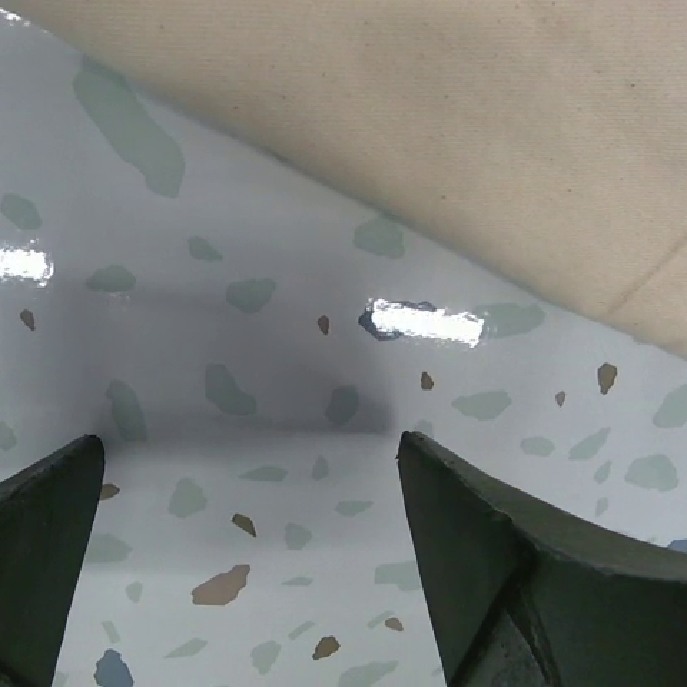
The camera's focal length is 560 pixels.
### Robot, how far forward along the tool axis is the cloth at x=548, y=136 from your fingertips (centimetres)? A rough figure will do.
4 cm

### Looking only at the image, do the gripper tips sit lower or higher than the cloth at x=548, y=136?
lower

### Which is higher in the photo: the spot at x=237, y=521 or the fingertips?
the fingertips

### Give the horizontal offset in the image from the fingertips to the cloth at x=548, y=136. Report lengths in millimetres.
70 mm right

